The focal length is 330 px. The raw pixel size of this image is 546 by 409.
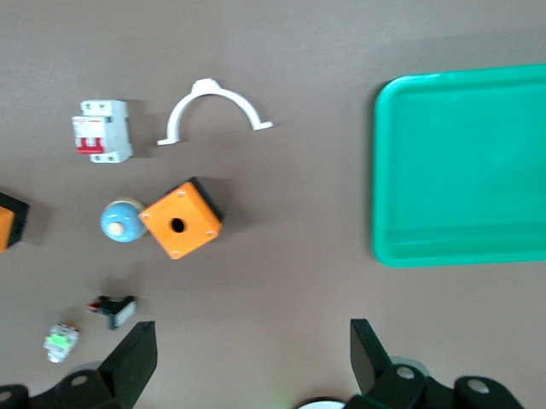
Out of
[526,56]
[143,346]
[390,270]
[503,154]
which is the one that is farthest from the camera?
[390,270]

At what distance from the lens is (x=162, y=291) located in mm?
544

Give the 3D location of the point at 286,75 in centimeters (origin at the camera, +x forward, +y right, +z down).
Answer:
(42.2, 1.4, -16.8)

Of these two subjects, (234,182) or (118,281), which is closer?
(234,182)

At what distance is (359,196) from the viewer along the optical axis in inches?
18.72

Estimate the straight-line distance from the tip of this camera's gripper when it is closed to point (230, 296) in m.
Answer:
0.395

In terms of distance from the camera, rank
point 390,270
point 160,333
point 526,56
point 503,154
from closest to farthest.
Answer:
point 526,56 < point 503,154 < point 390,270 < point 160,333

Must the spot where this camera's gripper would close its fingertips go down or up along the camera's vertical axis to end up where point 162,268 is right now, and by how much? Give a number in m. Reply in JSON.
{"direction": "down", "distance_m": 0.041}

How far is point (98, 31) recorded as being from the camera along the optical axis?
0.411 m

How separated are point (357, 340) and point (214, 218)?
0.339 m

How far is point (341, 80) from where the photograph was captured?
42.2 cm

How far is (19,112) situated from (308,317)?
1.725ft

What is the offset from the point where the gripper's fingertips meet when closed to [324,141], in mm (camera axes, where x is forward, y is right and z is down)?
(286, 78, -148)

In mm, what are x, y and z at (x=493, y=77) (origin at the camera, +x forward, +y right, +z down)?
(390, 260, -153)

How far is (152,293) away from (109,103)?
0.307 metres

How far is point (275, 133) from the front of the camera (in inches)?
17.65

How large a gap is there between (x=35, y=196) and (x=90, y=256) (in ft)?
0.397

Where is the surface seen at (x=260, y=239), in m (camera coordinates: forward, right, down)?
(0.505, -0.022, 0.052)

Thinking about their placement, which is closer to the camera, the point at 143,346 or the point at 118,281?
the point at 143,346

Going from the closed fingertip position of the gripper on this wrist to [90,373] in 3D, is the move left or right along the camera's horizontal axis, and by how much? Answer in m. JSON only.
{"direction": "left", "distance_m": 0.050}

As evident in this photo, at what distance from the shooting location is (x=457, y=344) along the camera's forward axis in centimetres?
56.2

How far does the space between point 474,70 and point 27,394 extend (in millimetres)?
475

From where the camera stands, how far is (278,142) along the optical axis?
1.485 feet

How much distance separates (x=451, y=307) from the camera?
53.6 cm

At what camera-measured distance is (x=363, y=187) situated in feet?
1.543

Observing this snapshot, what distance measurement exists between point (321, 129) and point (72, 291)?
1.591 ft

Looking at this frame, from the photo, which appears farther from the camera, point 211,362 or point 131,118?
point 211,362
